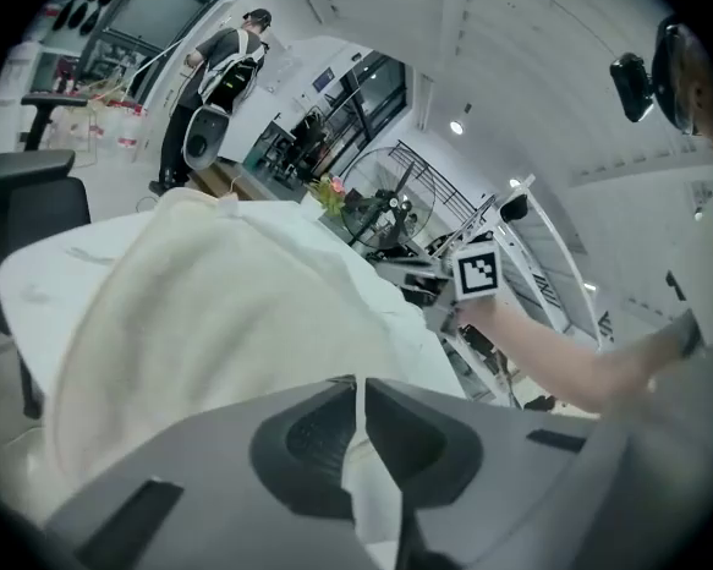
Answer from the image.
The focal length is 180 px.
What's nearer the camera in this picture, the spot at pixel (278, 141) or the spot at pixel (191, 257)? the spot at pixel (191, 257)
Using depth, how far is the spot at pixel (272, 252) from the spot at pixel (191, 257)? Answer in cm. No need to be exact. 13 cm
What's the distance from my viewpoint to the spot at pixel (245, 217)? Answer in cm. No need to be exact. 29 cm
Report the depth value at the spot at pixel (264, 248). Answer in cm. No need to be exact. 26 cm
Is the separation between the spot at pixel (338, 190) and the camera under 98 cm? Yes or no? yes
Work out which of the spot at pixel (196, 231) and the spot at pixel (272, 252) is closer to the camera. the spot at pixel (196, 231)
